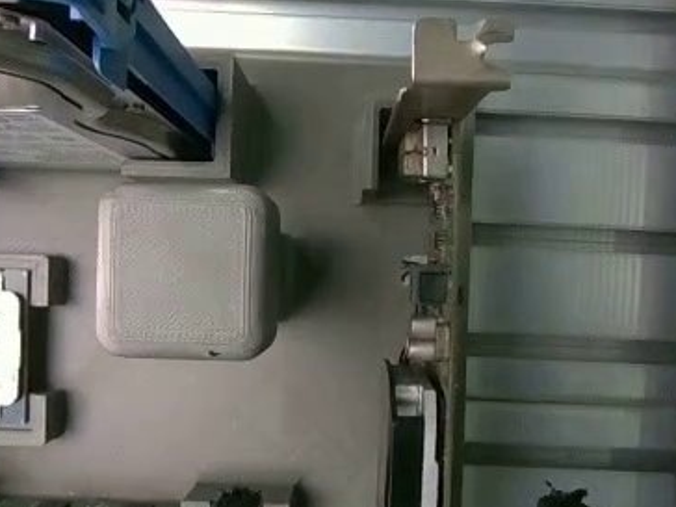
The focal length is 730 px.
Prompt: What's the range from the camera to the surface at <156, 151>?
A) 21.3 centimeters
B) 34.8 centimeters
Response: A

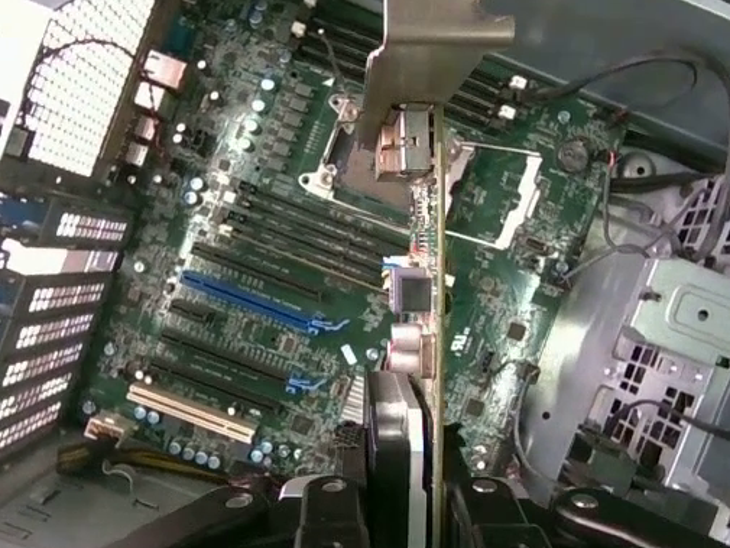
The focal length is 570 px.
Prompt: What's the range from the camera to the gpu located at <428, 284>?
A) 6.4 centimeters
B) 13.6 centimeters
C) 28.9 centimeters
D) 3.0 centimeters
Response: B

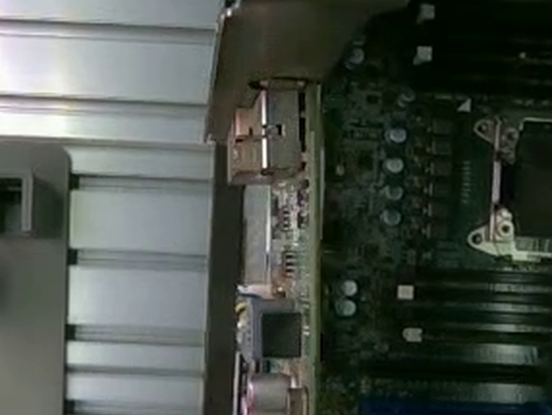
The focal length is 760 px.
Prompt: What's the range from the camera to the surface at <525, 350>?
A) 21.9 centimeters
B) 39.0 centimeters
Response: B

